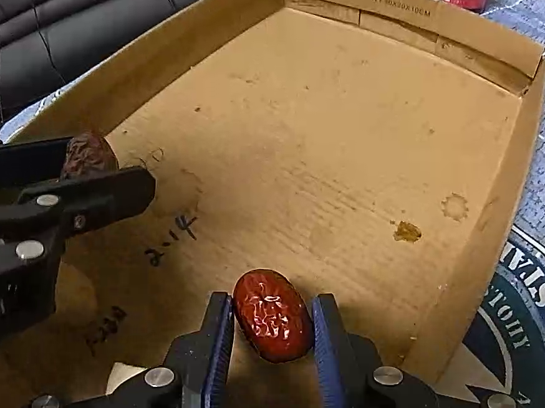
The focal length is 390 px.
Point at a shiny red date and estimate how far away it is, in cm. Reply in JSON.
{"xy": [274, 323], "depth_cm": 11.0}
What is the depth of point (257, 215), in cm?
16.4
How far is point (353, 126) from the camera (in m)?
0.190
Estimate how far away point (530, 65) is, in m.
0.179
